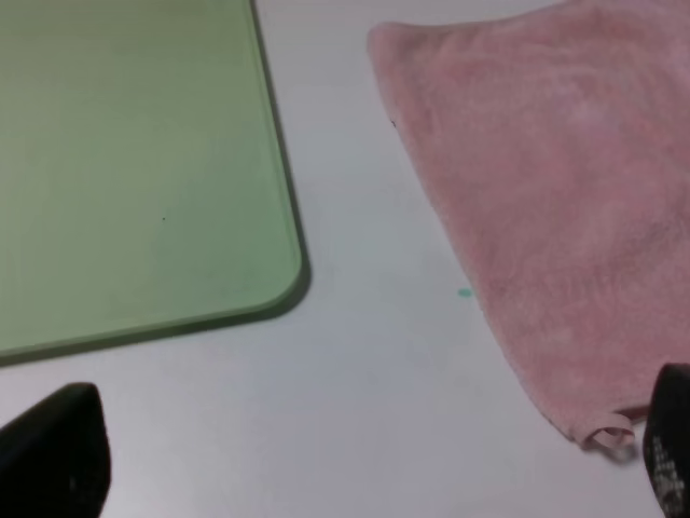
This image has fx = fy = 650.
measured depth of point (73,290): 40 cm
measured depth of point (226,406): 36 cm
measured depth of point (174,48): 52 cm
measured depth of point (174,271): 41 cm
